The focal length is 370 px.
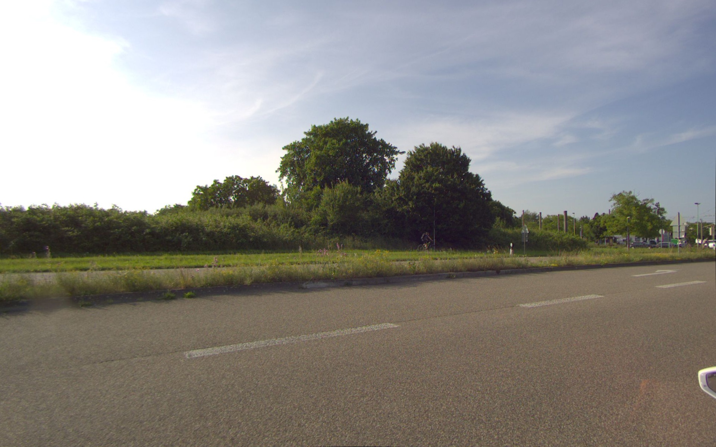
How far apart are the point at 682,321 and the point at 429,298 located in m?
4.17

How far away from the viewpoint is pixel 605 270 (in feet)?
42.4

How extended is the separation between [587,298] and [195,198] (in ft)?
196

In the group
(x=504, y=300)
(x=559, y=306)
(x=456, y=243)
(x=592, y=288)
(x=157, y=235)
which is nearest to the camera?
(x=559, y=306)

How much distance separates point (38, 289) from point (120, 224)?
1943cm

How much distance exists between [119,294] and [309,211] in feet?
98.7

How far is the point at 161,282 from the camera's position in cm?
778

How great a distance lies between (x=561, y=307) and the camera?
6.87 m

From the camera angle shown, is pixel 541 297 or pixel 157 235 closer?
pixel 541 297

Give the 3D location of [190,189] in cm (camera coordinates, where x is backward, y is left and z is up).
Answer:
(-5743, 2657, 556)

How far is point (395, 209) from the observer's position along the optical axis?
120 ft

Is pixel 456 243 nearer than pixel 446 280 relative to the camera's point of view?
No

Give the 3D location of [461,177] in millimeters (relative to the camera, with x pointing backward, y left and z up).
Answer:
(-37344, -10231, 4763)

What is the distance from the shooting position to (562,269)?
526 inches

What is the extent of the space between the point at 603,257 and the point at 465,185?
1827 centimetres

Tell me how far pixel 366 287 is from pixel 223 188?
52.2 m

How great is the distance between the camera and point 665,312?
662 cm

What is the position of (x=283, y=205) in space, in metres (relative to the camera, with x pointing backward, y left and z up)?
(-35.75, 7.51, 1.93)

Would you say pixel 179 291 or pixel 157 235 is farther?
pixel 157 235

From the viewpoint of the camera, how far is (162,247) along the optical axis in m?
23.9

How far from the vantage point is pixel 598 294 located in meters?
8.32

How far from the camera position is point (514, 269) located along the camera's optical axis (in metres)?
13.0

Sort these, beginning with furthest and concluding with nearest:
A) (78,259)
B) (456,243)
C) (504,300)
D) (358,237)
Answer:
1. (456,243)
2. (358,237)
3. (78,259)
4. (504,300)
